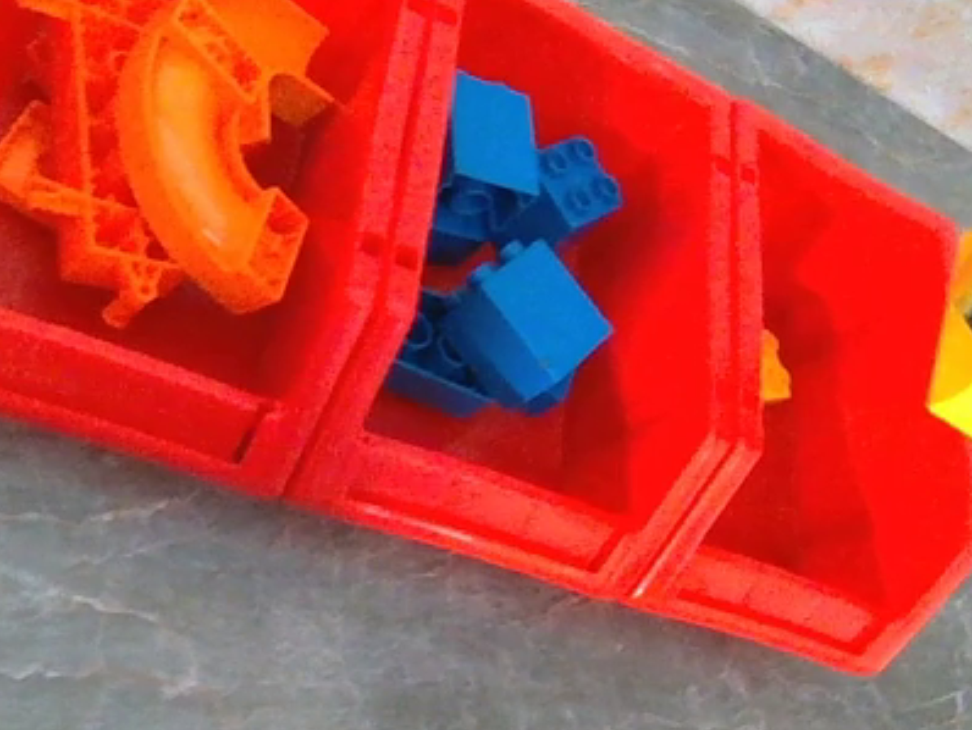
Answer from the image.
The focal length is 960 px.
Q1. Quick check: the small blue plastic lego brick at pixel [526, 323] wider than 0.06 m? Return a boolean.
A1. false

